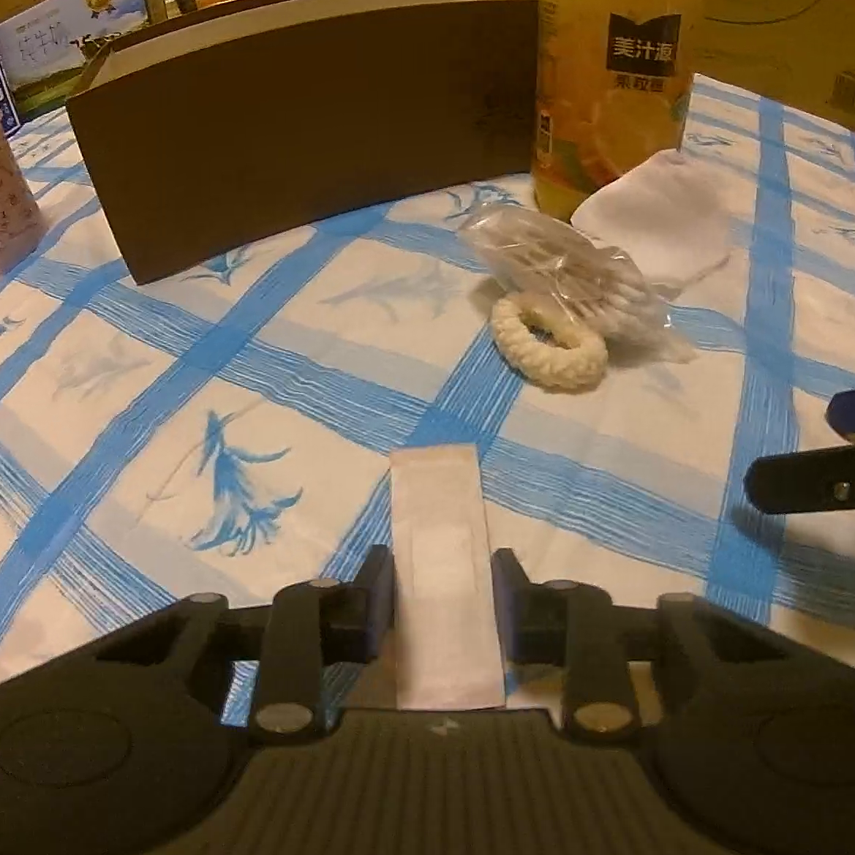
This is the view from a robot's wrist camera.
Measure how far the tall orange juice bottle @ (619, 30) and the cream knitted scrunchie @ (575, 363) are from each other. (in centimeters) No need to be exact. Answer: approx. 16 cm
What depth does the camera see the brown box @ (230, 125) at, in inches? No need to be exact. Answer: approx. 9 in
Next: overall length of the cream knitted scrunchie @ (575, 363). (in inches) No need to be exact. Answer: approx. 2 in
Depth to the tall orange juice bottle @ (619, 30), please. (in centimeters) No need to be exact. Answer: approx. 19 cm
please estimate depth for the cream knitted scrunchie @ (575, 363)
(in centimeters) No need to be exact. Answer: approx. 20 cm
